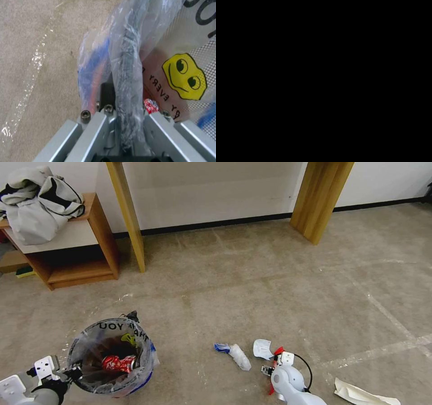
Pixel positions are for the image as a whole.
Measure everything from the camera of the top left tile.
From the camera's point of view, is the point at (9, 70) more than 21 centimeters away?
yes
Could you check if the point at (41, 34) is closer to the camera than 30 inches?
yes
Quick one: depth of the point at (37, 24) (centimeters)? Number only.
46.8
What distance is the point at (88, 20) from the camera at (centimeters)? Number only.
53.0
